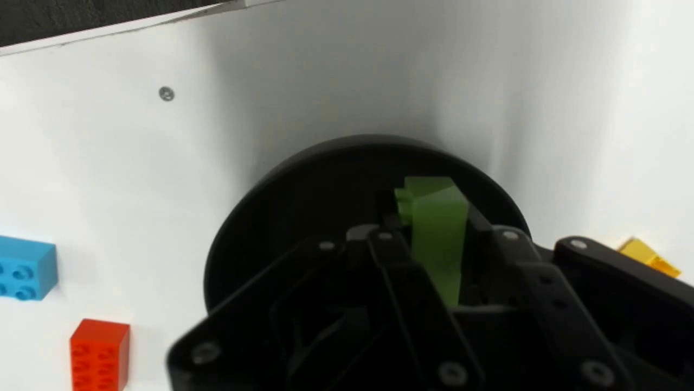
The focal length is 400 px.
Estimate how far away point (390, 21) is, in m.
0.21
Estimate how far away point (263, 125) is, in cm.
23.2
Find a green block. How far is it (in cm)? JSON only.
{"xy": [432, 202], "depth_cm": 14.2}
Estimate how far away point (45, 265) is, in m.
0.25
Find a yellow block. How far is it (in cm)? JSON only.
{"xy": [635, 248], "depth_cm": 28.4}
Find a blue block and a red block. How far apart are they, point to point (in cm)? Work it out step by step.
Blue block: pixel (27, 257), depth ≈ 24.2 cm
Red block: pixel (100, 341), depth ≈ 27.2 cm
Difference in the image plane ≈ 6.7 cm
Depth difference = 27.2 - 24.2 = 3.0 cm
Straight-line distance = sqrt(difference in the image plane^2 + depth difference^2) = sqrt(6.7^2 + 3.0^2) = 7.3 cm
